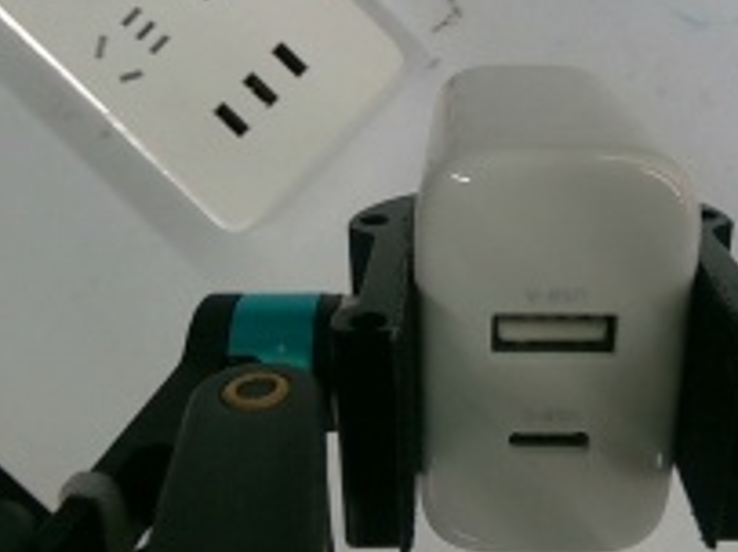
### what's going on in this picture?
a white usb charger is held between black gripper jaws above a pale surface, with a white power strip lying in the background.

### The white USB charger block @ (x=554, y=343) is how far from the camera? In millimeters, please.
87

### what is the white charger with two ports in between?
it's between the black jaws of the gripper.

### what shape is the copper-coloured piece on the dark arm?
it's a round ring.

